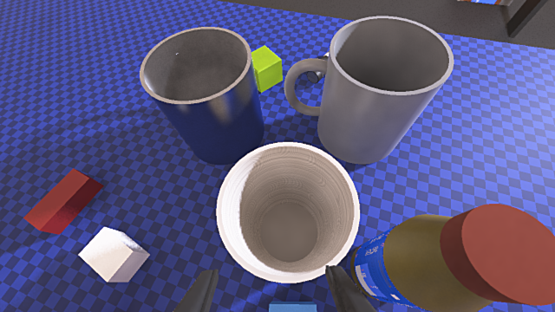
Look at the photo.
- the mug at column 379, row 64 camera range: 227 mm
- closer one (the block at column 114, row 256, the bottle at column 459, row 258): the bottle
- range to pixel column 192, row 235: 214 mm
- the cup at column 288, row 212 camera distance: 215 mm
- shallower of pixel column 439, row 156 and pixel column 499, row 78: pixel column 439, row 156
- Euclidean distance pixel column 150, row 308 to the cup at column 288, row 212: 136 mm
